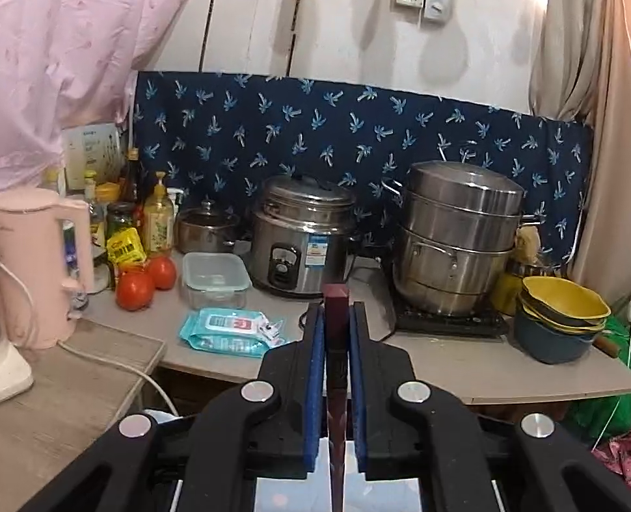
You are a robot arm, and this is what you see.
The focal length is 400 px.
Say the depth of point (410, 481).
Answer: About 0.508 meters.
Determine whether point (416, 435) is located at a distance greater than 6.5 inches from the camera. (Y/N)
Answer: N.
